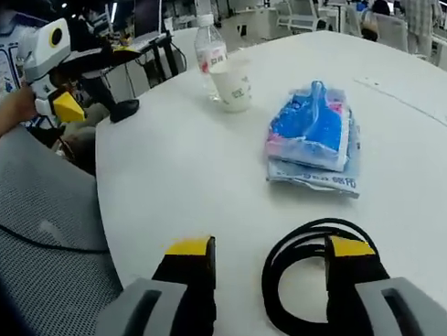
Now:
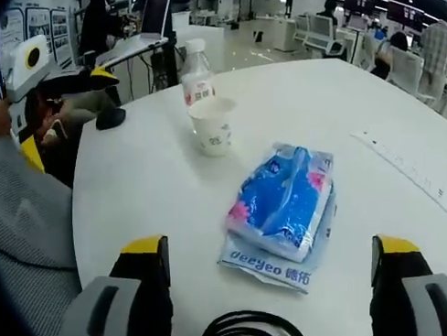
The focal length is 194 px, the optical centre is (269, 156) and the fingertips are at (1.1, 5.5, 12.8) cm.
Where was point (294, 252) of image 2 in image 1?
[335, 160]
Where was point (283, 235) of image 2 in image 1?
[321, 149]
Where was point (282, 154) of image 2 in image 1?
[300, 93]
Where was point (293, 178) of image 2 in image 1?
[317, 103]
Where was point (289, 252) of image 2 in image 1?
[330, 161]
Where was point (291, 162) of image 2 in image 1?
[310, 96]
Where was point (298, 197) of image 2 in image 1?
[324, 121]
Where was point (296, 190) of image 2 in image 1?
[322, 114]
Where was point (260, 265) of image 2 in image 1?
[308, 177]
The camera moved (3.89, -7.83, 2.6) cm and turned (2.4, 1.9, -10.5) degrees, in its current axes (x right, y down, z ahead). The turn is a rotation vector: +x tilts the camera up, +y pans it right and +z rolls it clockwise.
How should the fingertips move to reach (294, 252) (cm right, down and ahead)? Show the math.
Match in image 1: (335, 160)
Lens distortion: too large to triangulate
Depth by eye ~ 19.4 cm
Right of the camera ~ 2.7 cm
Down from the camera ~ 10.6 cm
Offset = (right, down, depth) - fingertips = (2.7, 10.6, 19.4) - (1.1, 5.5, 12.8) = (1.6, 5.1, 6.6) cm
Between the fingers? no
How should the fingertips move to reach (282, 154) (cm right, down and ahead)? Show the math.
Match in image 1: (300, 93)
Lens distortion: small
Without the rotation = (300, 93) rotated by (-2.4, -1.9, 10.5) degrees = (303, 108)
Parallax in y = 108 - 154 = -46 px
Pixels from centre = 108 - 156 = -48 px
Depth = (focal length * move down - pixels from centre * move ahead) / parallax = (194 * (-7.83) - (-48) * 2.6) / (-46) = (-1519.02 - (-124.8)) / (-46) = -1394.22 / (-46) = 30.3 cm
Right of the camera = (x - centre x) * depth / focal length = (282 - 269) * 30.3 / 194 = 2.0 cm
Down from the camera = (y - centre y) * depth / focal length = (154 - 156) * 30.3 / 194 = -0.3 cm
Offset = (right, down, depth) - fingertips = (2.0, -0.3, 30.3) - (1.1, 5.5, 12.8) = (0.9, -5.8, 17.5) cm
Between the fingers? no
